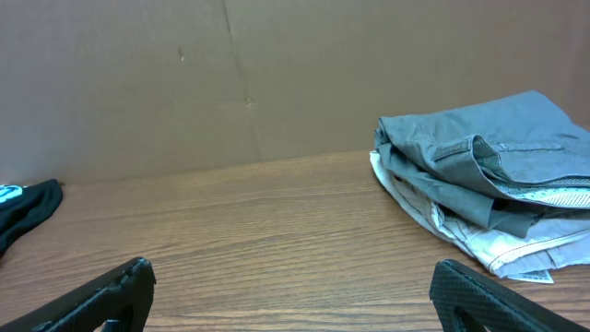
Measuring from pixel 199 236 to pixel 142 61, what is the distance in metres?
0.352

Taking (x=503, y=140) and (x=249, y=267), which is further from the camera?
(x=503, y=140)

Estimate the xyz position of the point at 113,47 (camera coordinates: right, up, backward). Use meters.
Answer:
(-0.328, 0.216, -0.545)

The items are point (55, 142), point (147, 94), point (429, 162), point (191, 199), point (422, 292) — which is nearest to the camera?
point (422, 292)

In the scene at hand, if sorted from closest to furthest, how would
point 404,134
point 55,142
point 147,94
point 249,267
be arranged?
point 249,267, point 404,134, point 147,94, point 55,142

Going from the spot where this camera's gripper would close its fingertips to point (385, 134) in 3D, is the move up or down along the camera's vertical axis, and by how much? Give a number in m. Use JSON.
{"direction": "up", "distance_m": 0.080}

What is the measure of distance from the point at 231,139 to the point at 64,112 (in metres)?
0.347

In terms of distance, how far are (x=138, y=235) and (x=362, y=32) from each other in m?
0.504

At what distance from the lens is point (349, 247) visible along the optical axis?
368 millimetres

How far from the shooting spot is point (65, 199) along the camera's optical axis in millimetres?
631

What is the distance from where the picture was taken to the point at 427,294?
11.42 inches

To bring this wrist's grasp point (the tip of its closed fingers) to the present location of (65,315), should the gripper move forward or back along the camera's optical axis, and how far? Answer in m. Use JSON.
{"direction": "back", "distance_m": 0.035}

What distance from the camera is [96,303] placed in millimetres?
68

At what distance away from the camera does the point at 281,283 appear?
0.333 m

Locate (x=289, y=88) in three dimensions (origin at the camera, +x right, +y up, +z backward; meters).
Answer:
(-0.006, 0.145, -0.573)

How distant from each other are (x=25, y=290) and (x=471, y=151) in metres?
0.557

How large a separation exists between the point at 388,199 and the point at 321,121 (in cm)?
22.6

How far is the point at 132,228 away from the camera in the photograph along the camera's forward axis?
487mm

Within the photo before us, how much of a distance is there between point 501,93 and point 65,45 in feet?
2.692

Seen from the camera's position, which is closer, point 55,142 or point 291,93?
point 291,93

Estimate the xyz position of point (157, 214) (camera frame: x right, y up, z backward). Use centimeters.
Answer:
(-23.4, -8.6, -51.5)

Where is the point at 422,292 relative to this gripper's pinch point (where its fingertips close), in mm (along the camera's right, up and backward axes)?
(129, -92, -199)

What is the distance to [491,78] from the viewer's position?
21.68 inches

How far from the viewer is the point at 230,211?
19.16 inches

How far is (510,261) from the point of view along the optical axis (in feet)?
0.906

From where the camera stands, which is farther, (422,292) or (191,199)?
(191,199)

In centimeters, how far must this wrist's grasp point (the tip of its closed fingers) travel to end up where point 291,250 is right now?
29.3
